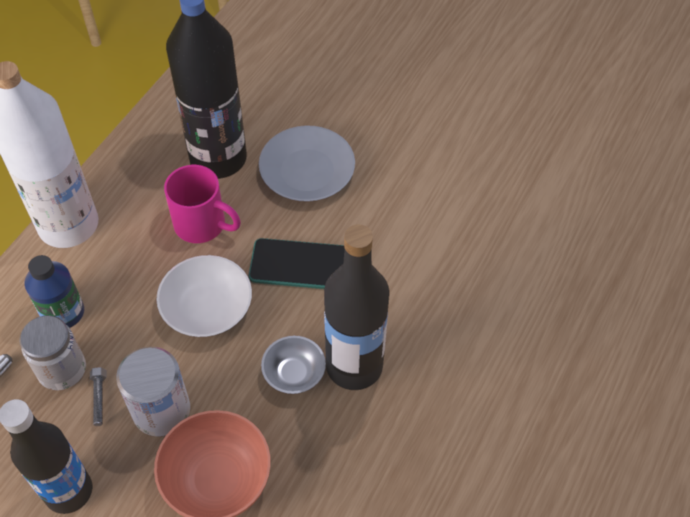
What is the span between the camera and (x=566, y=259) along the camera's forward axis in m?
1.348

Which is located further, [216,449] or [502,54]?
[502,54]

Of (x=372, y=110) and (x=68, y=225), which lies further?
(x=372, y=110)

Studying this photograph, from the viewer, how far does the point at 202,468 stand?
46.15 inches

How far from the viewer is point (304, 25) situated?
1601mm

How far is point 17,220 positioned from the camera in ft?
7.919

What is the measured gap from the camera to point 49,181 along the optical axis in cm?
123.0

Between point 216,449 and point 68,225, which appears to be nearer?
point 216,449

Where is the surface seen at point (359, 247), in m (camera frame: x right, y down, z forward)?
(0.015, -0.012, 0.996)

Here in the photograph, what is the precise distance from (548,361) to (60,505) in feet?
2.102

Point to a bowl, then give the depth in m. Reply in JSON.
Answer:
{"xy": [293, 364], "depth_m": 1.251}

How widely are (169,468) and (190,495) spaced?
42mm

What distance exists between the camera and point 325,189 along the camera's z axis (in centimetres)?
140.0

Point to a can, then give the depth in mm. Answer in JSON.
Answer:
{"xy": [153, 390], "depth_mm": 1114}

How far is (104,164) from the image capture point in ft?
4.711

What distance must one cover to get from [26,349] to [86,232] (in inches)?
9.59

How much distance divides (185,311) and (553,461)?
52.2cm

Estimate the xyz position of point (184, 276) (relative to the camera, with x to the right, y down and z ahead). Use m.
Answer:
(-0.222, 0.025, 1.311)

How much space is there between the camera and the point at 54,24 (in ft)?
9.177
